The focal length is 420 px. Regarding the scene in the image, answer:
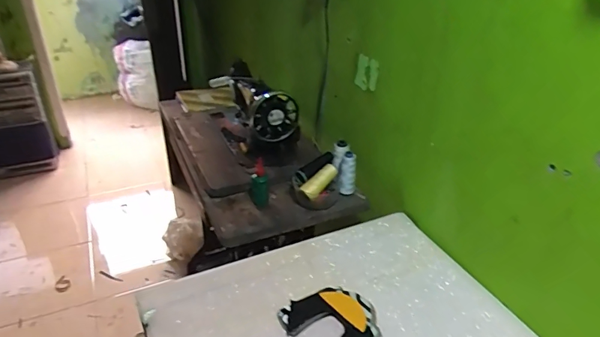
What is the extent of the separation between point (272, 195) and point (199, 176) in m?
0.218

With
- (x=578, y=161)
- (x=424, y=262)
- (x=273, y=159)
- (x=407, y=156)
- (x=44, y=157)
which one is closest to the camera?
(x=578, y=161)

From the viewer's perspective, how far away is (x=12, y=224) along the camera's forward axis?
2107mm

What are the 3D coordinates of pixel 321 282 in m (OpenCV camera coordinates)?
(0.042, 0.226, 0.838)

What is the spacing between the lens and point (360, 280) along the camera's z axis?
845 millimetres

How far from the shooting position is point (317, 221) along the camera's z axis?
1036 mm

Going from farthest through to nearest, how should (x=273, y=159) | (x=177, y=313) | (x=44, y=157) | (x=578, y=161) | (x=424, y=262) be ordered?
(x=44, y=157) > (x=273, y=159) > (x=424, y=262) > (x=177, y=313) > (x=578, y=161)

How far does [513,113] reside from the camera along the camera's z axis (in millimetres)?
711

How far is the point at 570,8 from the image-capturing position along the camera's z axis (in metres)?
0.570

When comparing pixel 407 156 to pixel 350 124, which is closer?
pixel 407 156

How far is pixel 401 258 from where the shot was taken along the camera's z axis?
90.7 cm

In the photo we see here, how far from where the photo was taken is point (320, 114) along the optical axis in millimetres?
1391

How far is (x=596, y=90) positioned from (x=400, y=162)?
1.677ft

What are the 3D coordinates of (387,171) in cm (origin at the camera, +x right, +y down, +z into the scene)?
(22.8, 0.7, 109.4)

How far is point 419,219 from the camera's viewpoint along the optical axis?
3.363 feet

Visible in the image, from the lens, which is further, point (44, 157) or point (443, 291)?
point (44, 157)

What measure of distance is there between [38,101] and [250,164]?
57.92 inches

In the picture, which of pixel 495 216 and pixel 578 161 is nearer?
pixel 578 161

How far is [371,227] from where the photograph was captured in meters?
0.978

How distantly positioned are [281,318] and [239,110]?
871 mm

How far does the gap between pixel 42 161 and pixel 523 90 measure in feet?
7.776

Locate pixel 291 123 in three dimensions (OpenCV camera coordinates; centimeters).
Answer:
(-2.4, -12.1, 114.2)

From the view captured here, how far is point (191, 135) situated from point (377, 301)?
2.670 feet
